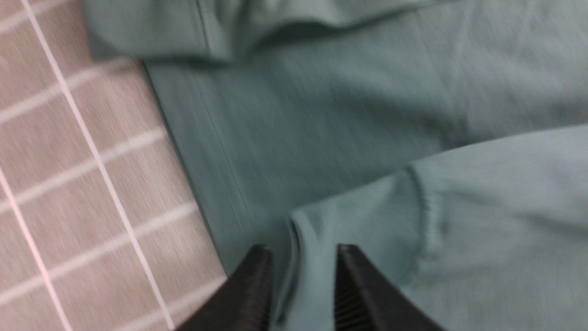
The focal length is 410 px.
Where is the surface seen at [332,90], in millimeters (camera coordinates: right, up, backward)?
(19, 42, -217)

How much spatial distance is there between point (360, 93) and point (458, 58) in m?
0.055

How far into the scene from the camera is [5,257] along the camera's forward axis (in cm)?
21.0

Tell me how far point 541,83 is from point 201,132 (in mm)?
182

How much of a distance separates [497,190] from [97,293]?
0.210 m

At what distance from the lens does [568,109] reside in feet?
0.727

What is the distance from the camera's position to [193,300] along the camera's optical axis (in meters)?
0.212

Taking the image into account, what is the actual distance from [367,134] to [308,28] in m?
0.064

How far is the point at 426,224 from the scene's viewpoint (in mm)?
215

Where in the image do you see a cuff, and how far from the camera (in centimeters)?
(358,216), 21.5 centimeters

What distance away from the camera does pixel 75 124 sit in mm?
215

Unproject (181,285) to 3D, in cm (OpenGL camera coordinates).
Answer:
(-5.9, -5.9, -21.3)

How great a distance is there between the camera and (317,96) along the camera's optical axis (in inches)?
8.55

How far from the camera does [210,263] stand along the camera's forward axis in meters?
0.214

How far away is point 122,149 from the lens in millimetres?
215
